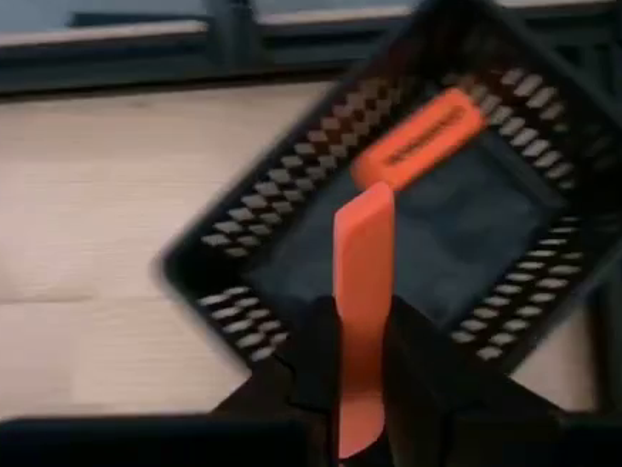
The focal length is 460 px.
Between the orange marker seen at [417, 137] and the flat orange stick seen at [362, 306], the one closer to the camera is the flat orange stick.
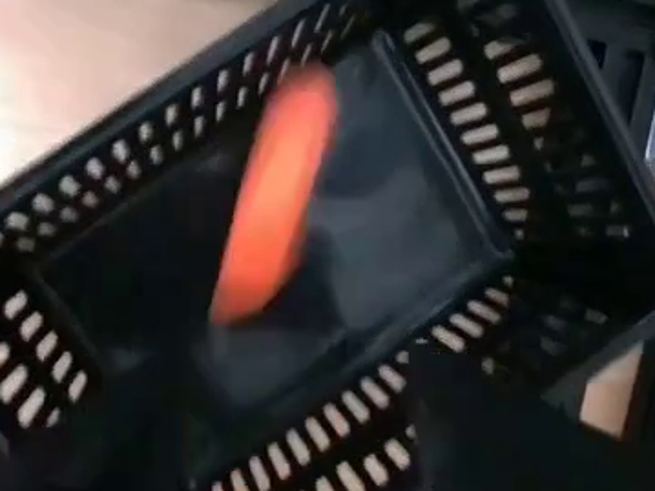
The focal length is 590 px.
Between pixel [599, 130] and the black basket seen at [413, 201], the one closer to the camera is pixel [599, 130].
